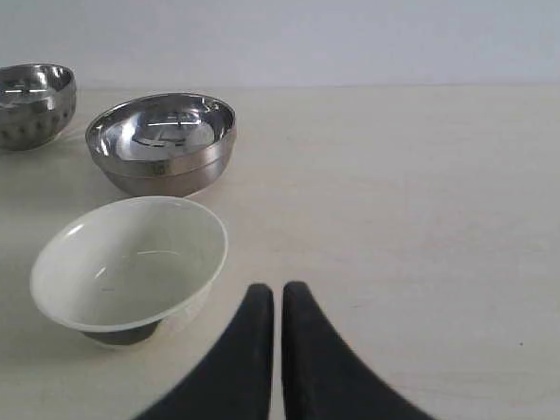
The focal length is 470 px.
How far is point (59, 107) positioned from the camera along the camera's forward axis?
0.525m

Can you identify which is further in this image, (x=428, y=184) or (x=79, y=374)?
(x=428, y=184)

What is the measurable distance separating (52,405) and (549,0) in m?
0.672

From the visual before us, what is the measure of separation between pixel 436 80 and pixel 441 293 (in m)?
0.394

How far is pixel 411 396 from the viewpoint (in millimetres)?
290

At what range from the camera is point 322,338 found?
89mm

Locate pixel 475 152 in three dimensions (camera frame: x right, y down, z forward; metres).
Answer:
(0.213, -0.063, 0.511)

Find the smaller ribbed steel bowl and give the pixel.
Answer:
(25,102)

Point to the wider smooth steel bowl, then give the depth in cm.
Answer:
(163, 140), 49.7 cm

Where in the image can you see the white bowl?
(131, 265)

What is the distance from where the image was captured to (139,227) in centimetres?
37.3

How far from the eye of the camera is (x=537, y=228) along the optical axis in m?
0.408

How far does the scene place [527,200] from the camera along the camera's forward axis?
0.440 metres

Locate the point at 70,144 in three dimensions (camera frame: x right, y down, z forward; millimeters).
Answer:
(-246, -77, 549)

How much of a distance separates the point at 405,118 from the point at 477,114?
0.091 metres

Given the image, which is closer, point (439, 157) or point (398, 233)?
point (398, 233)

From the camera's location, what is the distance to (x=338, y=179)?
47.6 centimetres

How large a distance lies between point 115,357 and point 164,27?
0.456m

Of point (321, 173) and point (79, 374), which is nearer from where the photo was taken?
point (79, 374)

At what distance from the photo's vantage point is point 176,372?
305 millimetres
